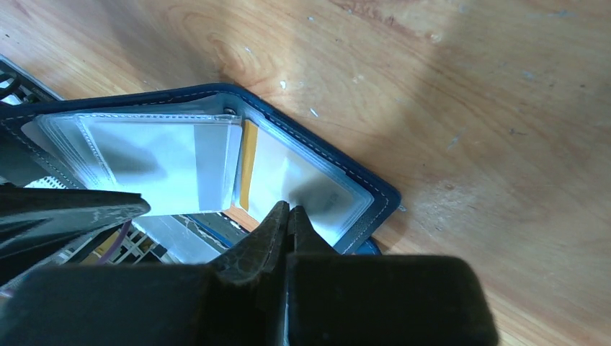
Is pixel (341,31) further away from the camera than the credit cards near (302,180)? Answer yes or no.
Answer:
No
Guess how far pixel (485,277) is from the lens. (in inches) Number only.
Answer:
4
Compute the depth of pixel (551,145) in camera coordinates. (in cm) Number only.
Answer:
7
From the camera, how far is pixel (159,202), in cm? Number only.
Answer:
16
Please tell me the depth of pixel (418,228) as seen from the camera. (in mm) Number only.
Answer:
117
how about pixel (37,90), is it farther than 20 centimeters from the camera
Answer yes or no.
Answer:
Yes
